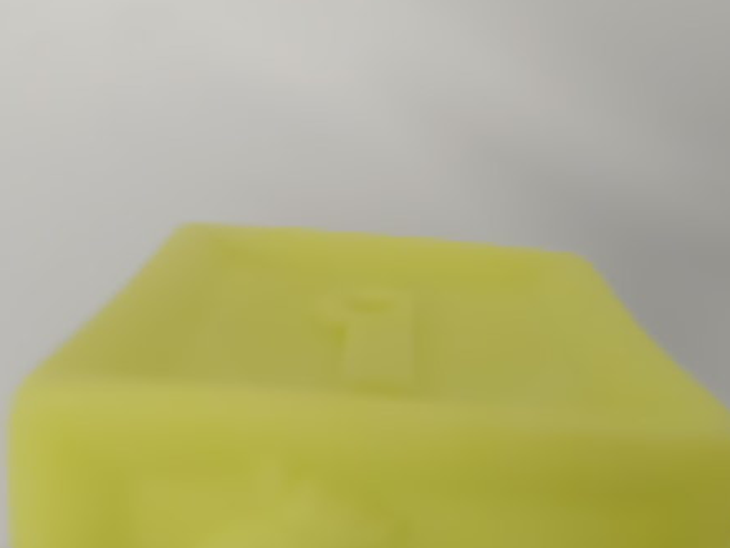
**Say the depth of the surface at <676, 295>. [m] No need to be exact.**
0.26

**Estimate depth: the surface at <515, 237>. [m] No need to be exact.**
0.26

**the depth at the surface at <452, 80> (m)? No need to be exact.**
0.24

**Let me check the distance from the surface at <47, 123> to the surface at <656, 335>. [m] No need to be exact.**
0.20

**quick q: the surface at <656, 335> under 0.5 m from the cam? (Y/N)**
Y

